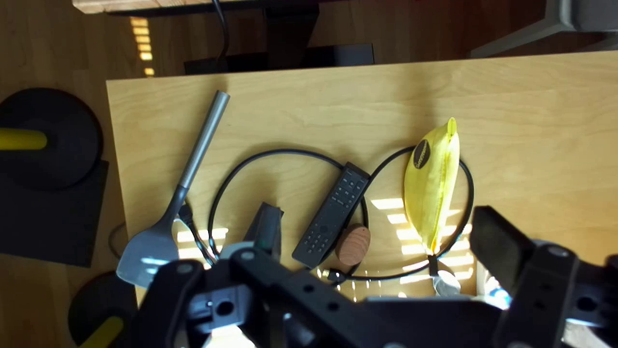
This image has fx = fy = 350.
the black remote measured length - 180 mm
viewer distance to the yellow pouch - 564 mm
required jaw opening for the black remote - 50 mm
the grey spatula camera range - 538 mm
estimated depth of the black remote - 576 mm
